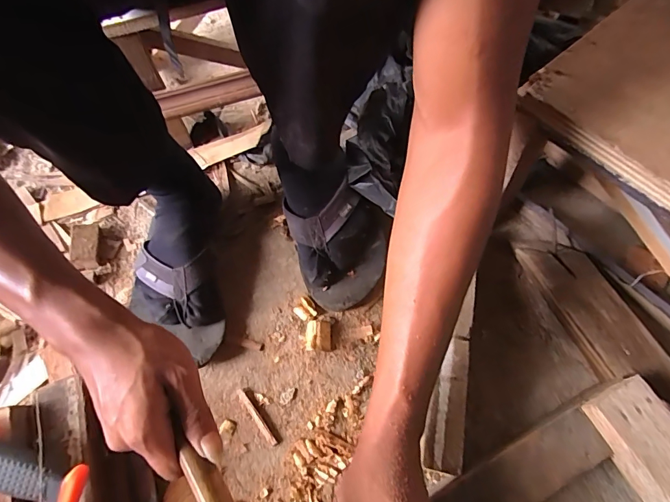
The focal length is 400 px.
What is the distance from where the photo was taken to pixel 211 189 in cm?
56.6

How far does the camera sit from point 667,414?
356mm

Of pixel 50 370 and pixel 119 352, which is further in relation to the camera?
pixel 50 370

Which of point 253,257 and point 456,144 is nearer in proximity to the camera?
point 456,144

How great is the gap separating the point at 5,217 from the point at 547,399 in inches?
20.87

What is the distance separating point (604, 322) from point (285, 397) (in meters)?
0.357

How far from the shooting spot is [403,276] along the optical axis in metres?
0.310

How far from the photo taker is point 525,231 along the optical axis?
535 millimetres

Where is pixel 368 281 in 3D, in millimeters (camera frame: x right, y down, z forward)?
(40, 38, 490)

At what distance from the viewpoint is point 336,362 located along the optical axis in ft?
1.524

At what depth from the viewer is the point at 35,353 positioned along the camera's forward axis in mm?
492

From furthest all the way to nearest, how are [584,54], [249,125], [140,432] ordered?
[249,125] > [584,54] > [140,432]

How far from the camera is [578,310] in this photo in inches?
17.20

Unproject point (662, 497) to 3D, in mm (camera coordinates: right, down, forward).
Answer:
(270, 204, 332)

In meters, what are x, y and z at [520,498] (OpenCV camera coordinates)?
(0.160, 0.214, 0.347)

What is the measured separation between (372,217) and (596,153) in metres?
0.258

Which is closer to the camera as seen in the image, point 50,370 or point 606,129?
point 606,129

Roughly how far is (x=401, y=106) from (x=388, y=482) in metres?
0.432

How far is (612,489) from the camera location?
1.306ft

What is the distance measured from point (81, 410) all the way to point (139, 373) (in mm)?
201

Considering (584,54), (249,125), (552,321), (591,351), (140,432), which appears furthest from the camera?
(249,125)

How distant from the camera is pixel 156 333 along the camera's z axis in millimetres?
295

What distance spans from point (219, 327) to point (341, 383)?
15.6 centimetres
